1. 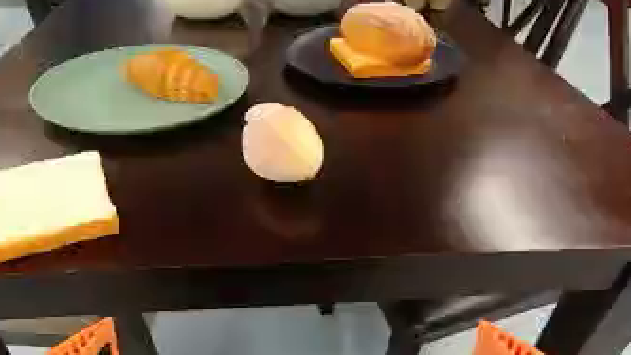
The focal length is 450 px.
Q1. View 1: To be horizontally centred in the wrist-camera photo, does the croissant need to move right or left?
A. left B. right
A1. B. right

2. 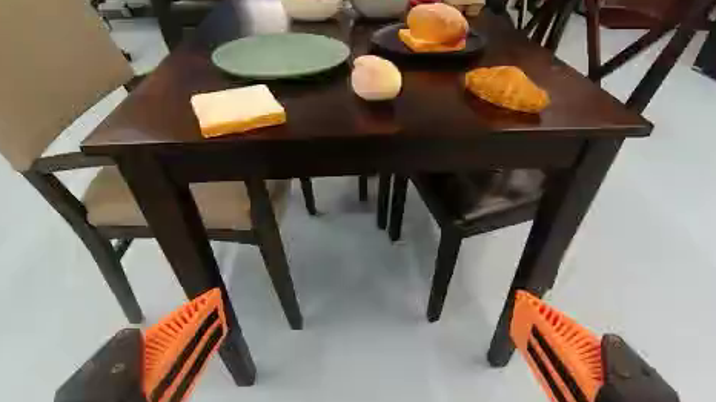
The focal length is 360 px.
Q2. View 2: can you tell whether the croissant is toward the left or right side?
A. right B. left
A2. A. right

